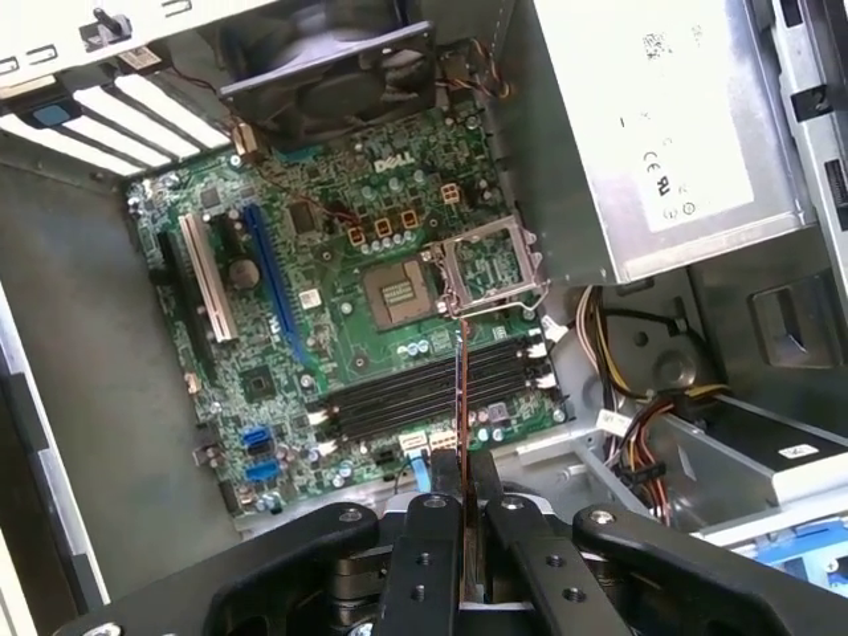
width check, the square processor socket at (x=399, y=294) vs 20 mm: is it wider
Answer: yes
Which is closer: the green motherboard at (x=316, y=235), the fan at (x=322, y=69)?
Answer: The fan is in front.
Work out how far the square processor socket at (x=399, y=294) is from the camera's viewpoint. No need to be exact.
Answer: It's about 35 cm away.
